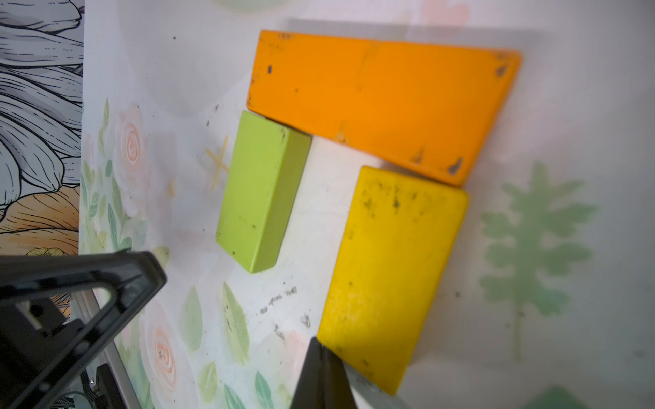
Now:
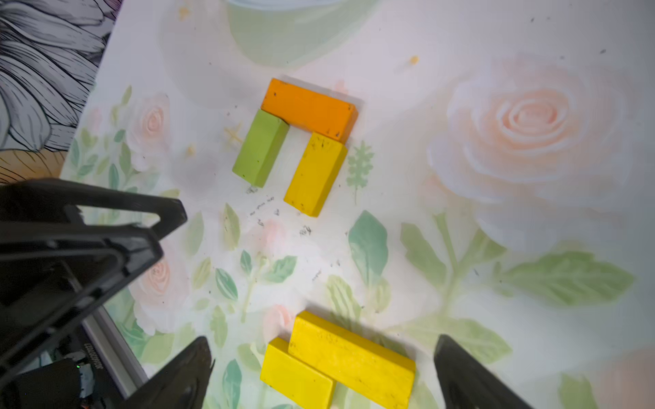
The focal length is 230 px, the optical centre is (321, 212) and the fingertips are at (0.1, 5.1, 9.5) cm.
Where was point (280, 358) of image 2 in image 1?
out of view
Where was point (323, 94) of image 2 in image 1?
[389, 42]
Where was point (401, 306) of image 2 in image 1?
out of view
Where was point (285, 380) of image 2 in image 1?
out of view
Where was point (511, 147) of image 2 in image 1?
out of view
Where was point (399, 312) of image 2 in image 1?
out of view
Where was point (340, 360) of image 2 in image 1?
out of view
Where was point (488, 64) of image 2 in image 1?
out of view
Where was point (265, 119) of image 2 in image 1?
[257, 131]
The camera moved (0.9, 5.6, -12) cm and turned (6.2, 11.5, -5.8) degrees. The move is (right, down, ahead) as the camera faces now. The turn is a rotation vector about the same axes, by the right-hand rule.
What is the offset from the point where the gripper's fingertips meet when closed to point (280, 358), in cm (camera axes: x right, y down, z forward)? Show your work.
Same point in image 1: out of view, so can't triangulate
Depth by eye ~ 19.1 cm
Right of the camera ~ -3.4 cm
Down from the camera ~ 11.4 cm
From the fingertips = (right, down, depth) - fingertips = (-3.4, 11.4, 19.1) - (0.1, 5.1, 9.5) = (-3.5, 6.3, 9.6) cm
Would the fingertips close on that exact spot? no
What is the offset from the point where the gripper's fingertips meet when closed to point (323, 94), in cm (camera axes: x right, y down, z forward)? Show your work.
Same point in image 1: (389, 42)
Lens distortion: small
Without the rotation = (389, 42) rotated by (-6.2, -11.5, 5.8) degrees = (352, 88)
Parallax in x = 352 - 323 = 29 px
Pixels from centre = 352 - 321 = 31 px
Depth = (focal length * move right - pixels from centre * move ahead) / parallax = (230 * 0.9 - 31 * (-12)) / 29 = (207 - (-372)) / 29 = 579 / 29 = 20.0 cm
Right of the camera ~ 0.1 cm
Down from the camera ~ -9.5 cm
From the fingertips = (right, down, depth) - fingertips = (0.1, -9.5, 20.0) - (0.1, 5.1, 9.5) = (0.0, -14.6, 10.5) cm
Would the fingertips close on that exact spot? no
